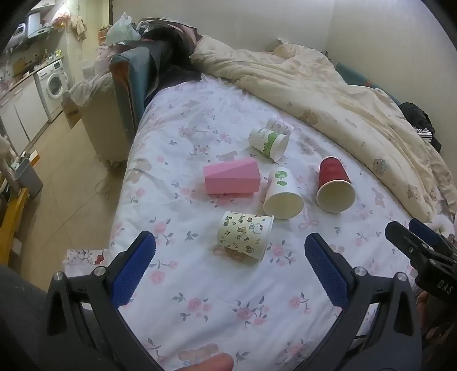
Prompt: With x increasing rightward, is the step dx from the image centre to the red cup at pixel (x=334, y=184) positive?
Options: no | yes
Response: yes

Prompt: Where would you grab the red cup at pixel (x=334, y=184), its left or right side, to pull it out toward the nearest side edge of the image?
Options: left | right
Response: right

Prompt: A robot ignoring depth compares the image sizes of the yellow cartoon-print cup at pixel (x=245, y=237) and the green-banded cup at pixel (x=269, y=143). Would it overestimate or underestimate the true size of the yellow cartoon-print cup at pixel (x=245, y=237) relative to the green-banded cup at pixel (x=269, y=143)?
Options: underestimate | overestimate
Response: overestimate

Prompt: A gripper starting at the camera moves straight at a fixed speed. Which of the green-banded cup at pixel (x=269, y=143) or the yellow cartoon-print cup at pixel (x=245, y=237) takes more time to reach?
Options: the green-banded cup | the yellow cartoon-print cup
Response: the green-banded cup

